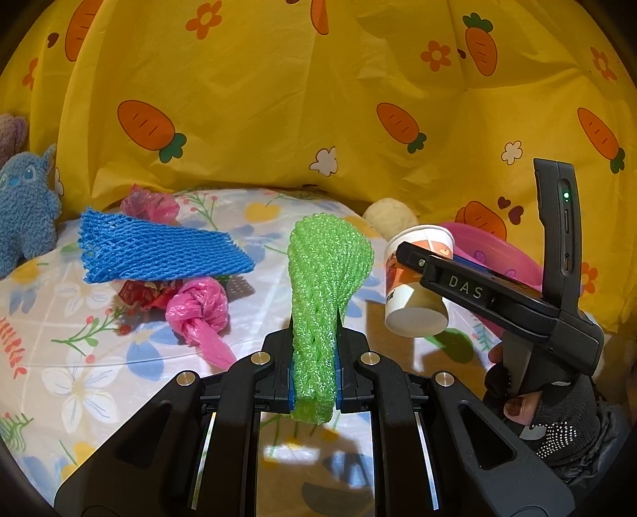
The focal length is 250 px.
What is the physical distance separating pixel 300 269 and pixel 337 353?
0.053 meters

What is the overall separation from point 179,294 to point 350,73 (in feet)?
1.697

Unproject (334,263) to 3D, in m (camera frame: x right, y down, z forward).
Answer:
(0.010, 0.005, 0.127)

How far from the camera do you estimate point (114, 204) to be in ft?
1.067

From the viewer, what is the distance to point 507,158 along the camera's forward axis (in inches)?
16.25

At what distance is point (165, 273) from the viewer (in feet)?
0.582

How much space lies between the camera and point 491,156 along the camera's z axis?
1.488 feet

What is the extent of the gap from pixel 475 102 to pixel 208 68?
2.092ft

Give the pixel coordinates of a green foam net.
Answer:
(327, 286)

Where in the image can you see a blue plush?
[24, 214]

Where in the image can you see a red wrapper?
[139, 294]

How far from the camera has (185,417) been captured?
4.7 cm

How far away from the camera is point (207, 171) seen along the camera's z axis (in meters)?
0.409

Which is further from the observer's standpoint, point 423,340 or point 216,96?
point 216,96

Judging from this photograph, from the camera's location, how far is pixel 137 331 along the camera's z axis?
182 millimetres

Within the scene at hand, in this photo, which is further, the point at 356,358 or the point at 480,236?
the point at 480,236

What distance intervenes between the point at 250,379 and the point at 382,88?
0.595 m

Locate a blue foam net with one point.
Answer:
(155, 250)

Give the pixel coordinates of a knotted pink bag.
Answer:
(198, 313)

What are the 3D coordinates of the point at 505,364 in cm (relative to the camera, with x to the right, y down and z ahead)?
(11.7, 6.8, 10.3)

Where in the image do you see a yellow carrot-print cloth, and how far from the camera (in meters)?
(318, 99), 0.346 meters

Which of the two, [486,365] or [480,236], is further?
[480,236]

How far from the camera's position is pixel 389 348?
23.2 cm
